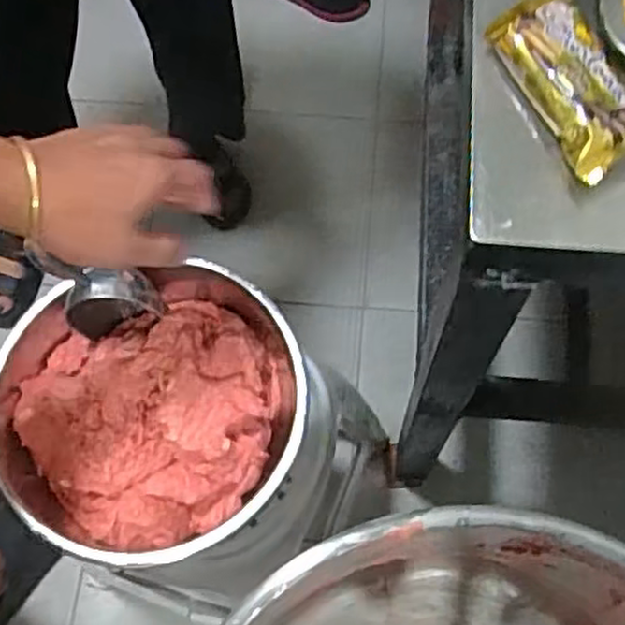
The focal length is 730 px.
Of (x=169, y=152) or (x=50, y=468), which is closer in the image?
(x=169, y=152)

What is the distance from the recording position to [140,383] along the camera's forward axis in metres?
0.640

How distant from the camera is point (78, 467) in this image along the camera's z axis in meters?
0.628

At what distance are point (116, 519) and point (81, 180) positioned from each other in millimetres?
308

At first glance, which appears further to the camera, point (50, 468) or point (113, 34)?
point (113, 34)

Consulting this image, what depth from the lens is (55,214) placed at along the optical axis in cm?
44.9

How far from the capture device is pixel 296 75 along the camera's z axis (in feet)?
5.111

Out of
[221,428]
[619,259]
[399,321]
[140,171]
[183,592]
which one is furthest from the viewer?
[399,321]

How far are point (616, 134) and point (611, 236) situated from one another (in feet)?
0.204

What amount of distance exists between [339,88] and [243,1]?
0.288 m

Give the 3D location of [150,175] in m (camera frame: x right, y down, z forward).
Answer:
(-0.104, -0.088, 0.475)

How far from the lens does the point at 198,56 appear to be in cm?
113.3

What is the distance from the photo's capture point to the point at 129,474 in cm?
62.9

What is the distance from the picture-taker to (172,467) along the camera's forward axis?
64.4 centimetres

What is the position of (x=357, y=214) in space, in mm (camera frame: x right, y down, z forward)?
(87, -185, 1394)

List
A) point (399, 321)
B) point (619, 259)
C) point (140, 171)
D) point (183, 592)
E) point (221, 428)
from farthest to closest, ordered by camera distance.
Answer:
point (399, 321), point (183, 592), point (221, 428), point (140, 171), point (619, 259)

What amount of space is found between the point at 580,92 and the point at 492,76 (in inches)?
2.36

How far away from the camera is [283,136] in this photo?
4.759ft

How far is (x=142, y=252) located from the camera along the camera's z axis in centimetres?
47.9

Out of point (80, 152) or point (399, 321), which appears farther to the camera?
point (399, 321)

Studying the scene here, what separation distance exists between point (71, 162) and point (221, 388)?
0.791 feet

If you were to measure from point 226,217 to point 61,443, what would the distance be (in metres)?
0.798

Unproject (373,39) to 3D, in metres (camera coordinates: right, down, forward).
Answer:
(0.129, -0.573, 1.547)
